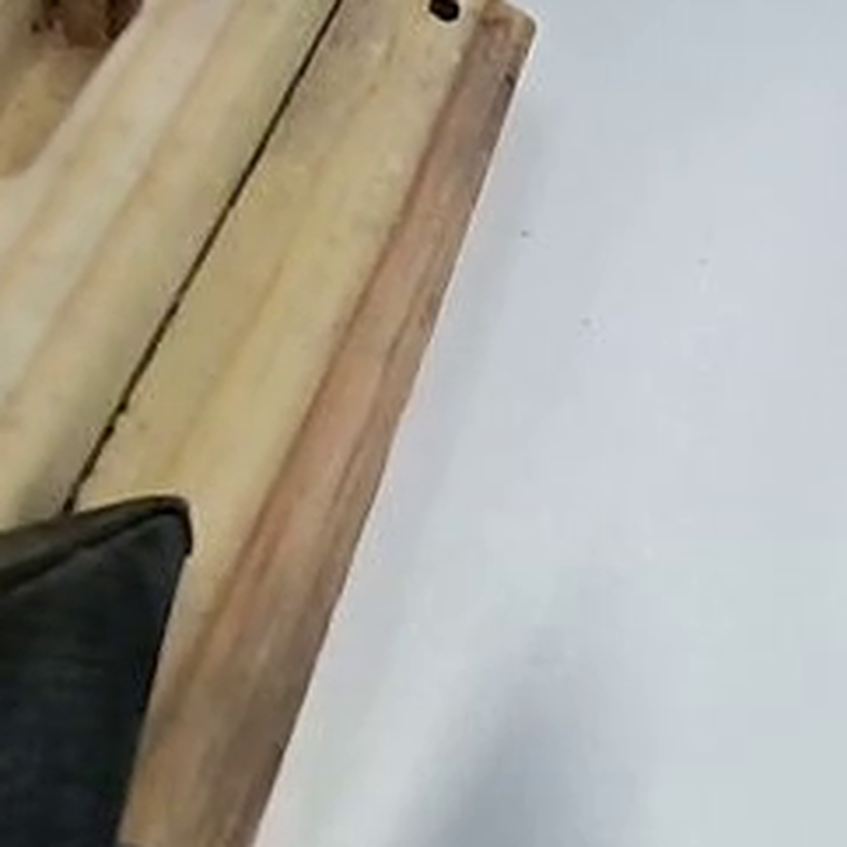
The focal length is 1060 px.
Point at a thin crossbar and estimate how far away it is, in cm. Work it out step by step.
Location: (316, 355)
Opposite edges: (154, 359), (388, 441)
Size in pixels = √((388 − 154)² + (441 − 359)²) = 248 px
True size ≈ 2.7 cm
Distance = focal length × true size / size in pixels = 1060 × 2.7 / 248 = 11.5 cm
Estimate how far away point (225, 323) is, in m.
0.119
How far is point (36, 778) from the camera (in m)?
0.074
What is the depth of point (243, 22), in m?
0.133
